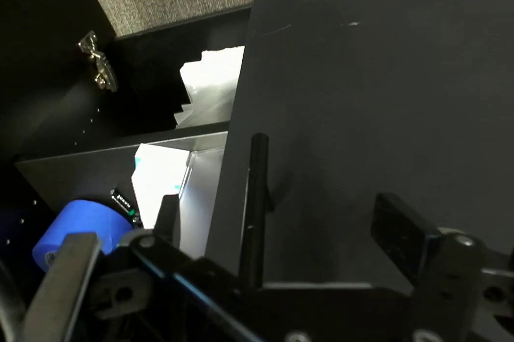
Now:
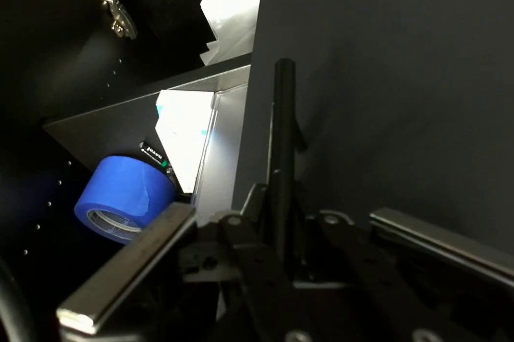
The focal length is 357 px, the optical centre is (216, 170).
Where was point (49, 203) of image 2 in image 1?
[7, 241]
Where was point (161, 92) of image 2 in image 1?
[140, 145]
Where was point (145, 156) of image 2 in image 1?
[113, 203]
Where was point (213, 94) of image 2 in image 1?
[189, 152]
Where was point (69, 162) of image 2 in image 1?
[35, 202]
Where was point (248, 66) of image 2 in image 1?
[225, 133]
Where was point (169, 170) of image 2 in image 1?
[136, 220]
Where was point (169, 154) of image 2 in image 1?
[140, 203]
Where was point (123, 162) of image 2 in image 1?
[90, 206]
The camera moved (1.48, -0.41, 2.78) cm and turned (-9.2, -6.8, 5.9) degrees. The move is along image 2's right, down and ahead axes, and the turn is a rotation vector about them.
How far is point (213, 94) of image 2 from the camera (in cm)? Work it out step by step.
Match in image 1: (189, 152)
Lens distortion: small
Without the rotation = (189, 152) rotated by (9.2, 6.8, -5.9) degrees = (227, 94)
Parallax in x = 227 - 213 = 14 px
Pixels from centre = 227 - 216 = 11 px
Depth = (focal length × move right - pixels from centre × move ahead) / parallax = (357 × 1.48 - 11 × 2.78) / 14 = (528.36 - 30.58) / 14 = 497.78 / 14 = 35.6 cm
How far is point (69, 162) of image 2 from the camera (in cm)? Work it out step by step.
Match in image 1: (35, 202)
Lens distortion: small
Without the rotation = (35, 202) rotated by (9.2, 6.8, -5.9) degrees = (87, 160)
Parallax in x = 87 - 69 = 18 px
Pixels from centre = 87 - 216 = -129 px
Depth = (focal length × move right - pixels from centre × move ahead) / parallax = (357 × 1.48 - (-129) × 2.78) / 18 = (528.36 - (-358.62)) / 18 = 886.98 / 18 = 49.3 cm
